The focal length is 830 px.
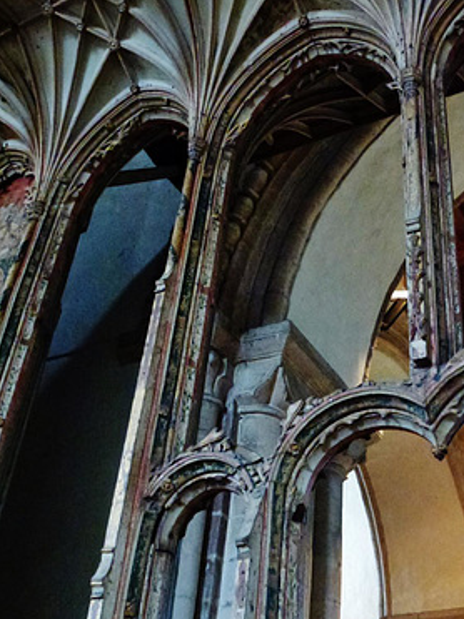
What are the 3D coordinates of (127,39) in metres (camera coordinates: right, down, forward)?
(-0.71, -1.85, 5.69)

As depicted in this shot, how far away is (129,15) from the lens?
563 cm

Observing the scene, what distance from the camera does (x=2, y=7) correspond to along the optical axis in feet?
19.4

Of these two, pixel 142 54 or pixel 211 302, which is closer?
pixel 211 302

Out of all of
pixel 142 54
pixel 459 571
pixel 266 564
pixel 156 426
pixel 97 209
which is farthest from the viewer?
pixel 459 571

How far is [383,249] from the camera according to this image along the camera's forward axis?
5890mm

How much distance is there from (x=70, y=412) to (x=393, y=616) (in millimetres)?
5297

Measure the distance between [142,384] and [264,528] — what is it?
3.42 ft

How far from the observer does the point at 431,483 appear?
9.62 m

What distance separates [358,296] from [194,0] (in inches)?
89.3

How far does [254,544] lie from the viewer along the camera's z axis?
11.6ft

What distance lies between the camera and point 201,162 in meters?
4.95

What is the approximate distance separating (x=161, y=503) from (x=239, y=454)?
431 millimetres

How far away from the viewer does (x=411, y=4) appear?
4643 millimetres

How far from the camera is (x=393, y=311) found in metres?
8.78

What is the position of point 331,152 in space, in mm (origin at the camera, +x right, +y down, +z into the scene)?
(684, -1081, 5670)

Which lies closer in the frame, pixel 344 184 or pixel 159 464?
pixel 159 464

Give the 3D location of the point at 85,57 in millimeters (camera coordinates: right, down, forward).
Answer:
(-1022, -1771, 5876)

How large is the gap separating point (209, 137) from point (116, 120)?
39.2 inches

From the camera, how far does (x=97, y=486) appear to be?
18.6 ft

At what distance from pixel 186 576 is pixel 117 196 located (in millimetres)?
3786

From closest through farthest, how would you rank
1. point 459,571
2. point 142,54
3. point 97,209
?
point 142,54 → point 97,209 → point 459,571
